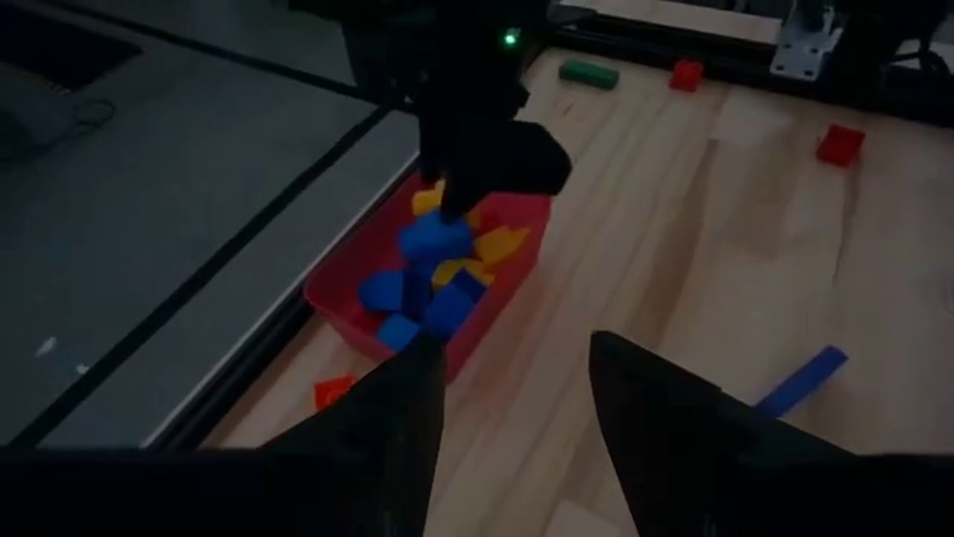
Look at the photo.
Is the fingertip distance to the red bin at <365, 254> shorter than 80 centimetres? Return a boolean.
True
Is the blue block at <436, 240> leftward or rightward of the gripper?
left
What's the forward offset of the blue block at <436, 240> from the fingertips along the tool axis, in cm?
27.5
